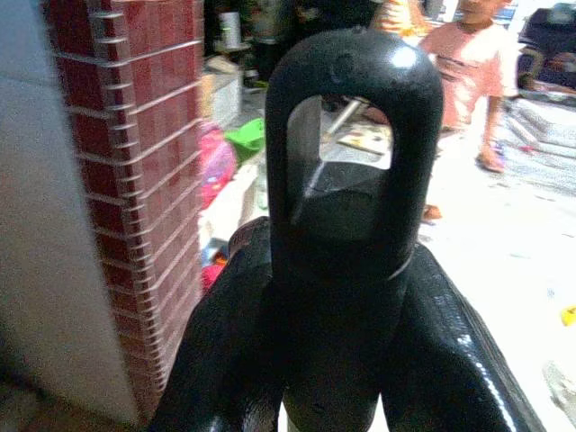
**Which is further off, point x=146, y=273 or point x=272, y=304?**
Point x=146, y=273.

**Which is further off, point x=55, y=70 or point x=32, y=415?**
Point x=32, y=415.

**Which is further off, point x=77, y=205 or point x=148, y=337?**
Point x=148, y=337.

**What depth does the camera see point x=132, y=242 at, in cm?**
43.2 centimeters.

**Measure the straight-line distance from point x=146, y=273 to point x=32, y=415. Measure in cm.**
61.5 centimeters.

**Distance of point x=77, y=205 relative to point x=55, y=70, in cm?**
15.8 centimeters.

